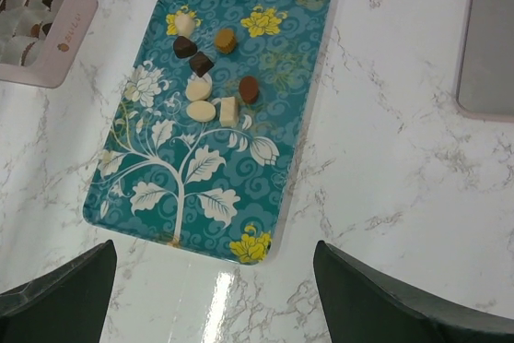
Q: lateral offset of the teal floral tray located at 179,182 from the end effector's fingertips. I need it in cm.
4.6 centimeters left.
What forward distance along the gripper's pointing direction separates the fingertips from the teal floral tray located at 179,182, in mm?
241 millimeters.
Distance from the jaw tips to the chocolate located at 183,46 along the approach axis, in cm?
41.5 centimeters.
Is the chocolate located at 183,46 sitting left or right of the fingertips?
Left.
